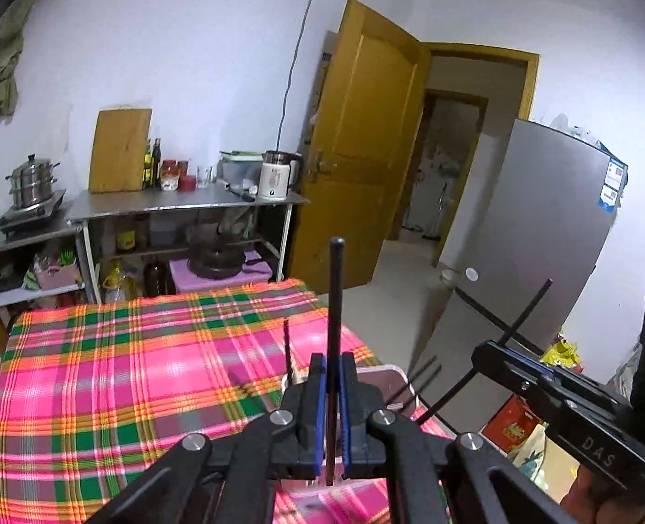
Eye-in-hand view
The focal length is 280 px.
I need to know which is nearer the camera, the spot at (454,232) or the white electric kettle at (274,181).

Between the spot at (454,232) and the white electric kettle at (274,181), the one closer to the camera is the white electric kettle at (274,181).

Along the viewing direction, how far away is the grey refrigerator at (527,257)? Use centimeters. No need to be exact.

The estimated depth of the grey refrigerator at (527,257) from the camera is 84 cm.

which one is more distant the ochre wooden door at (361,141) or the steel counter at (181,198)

Between the ochre wooden door at (361,141) and the steel counter at (181,198), the more distant from the lens is the ochre wooden door.

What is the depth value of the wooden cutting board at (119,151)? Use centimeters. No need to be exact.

The camera sees the wooden cutting board at (119,151) at a depth of 109 cm.

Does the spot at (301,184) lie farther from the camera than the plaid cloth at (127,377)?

yep

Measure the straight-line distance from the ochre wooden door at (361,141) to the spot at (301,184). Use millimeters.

The estimated distance from the spot at (301,184) to the ochre wooden door at (361,141) is 474 mm.

